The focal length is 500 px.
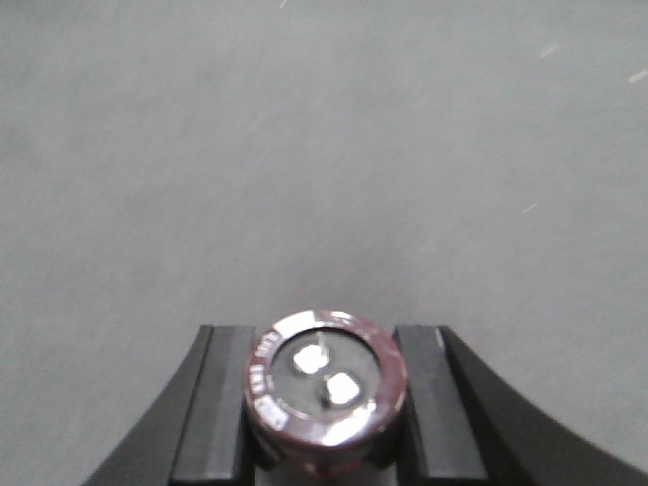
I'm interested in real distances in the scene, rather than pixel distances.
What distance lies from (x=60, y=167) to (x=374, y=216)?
265mm

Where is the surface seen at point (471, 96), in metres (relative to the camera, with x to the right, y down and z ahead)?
(0.149, -0.134, 0.507)

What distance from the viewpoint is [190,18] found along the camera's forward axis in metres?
0.558

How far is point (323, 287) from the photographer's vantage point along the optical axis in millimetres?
369

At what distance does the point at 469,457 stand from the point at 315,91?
453mm

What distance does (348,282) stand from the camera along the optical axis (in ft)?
1.220

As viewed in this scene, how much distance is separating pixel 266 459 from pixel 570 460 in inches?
1.92

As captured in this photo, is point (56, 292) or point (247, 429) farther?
point (56, 292)

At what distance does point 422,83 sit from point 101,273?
1.156 ft

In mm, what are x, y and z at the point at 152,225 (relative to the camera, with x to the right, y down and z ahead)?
(-135, -3, 394)

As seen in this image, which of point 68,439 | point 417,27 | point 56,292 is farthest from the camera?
point 417,27

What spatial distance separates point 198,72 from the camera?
1.657ft

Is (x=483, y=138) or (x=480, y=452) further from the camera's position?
(x=483, y=138)

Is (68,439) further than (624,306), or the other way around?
(624,306)

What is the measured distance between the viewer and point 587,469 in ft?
0.225

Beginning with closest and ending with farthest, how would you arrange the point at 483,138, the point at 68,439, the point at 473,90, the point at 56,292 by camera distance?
the point at 68,439, the point at 56,292, the point at 483,138, the point at 473,90

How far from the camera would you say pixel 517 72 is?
534mm

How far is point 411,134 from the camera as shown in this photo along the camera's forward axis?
47.0 cm

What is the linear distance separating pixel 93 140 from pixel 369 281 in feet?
0.894

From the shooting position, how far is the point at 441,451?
0.082 m

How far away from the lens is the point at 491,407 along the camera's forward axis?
8.3 cm

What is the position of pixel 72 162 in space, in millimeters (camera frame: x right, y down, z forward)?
(-212, -56, 425)

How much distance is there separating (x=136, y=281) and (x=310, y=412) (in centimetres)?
30.7
